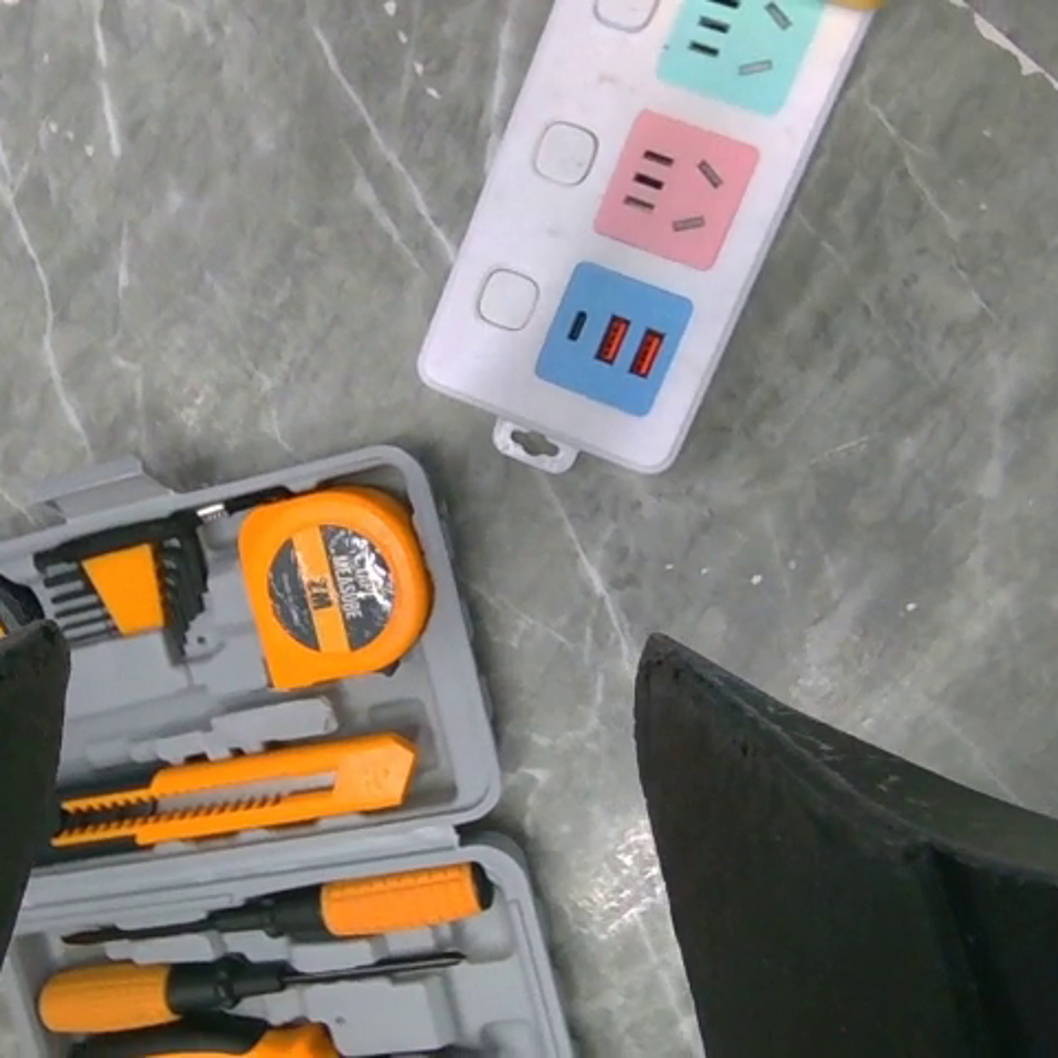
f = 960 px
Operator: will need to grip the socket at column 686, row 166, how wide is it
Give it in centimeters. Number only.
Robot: 3.4
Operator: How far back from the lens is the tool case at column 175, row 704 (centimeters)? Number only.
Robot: 33.1
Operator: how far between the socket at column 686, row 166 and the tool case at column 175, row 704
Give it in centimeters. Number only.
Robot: 23.3
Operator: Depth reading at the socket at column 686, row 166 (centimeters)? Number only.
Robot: 25.2
